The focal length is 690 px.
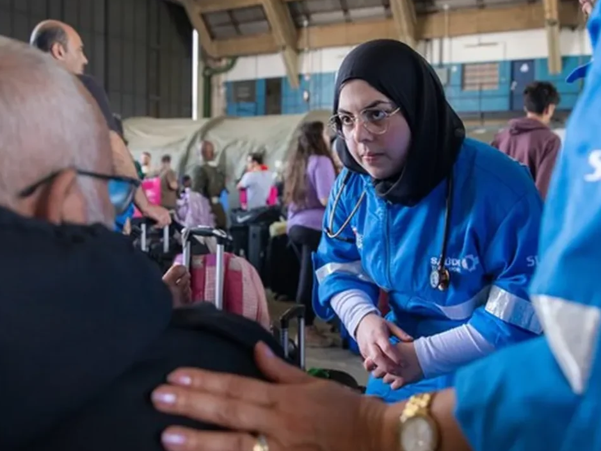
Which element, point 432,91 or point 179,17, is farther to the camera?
point 179,17

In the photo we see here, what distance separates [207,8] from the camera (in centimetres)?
1438

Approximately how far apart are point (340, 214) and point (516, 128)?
272 centimetres

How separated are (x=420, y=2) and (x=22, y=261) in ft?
41.1

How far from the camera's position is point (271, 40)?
14007mm

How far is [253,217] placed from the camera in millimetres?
7162

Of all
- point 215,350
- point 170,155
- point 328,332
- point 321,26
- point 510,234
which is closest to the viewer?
point 215,350

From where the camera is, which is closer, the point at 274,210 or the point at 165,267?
the point at 165,267

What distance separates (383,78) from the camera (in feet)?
4.87

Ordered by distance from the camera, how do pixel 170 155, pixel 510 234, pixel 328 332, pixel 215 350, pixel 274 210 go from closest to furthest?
pixel 215 350, pixel 510 234, pixel 328 332, pixel 274 210, pixel 170 155

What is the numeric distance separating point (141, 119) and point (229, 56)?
3.28m

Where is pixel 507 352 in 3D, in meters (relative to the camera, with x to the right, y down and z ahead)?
(0.18, 0.11, 0.62)

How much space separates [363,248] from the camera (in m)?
1.63

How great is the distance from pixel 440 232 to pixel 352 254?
0.32 metres

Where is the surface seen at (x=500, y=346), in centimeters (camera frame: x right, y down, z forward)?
(39, 24, 136)

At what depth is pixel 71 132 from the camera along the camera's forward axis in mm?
790

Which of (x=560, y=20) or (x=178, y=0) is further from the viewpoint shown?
(x=178, y=0)

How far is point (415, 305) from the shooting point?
154 centimetres

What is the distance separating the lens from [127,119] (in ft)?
42.1

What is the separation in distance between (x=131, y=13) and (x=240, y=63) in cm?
243

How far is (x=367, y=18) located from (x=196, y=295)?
1108cm

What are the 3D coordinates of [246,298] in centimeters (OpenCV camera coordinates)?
(-20, 27, 260)

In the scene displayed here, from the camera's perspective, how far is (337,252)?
1740 millimetres
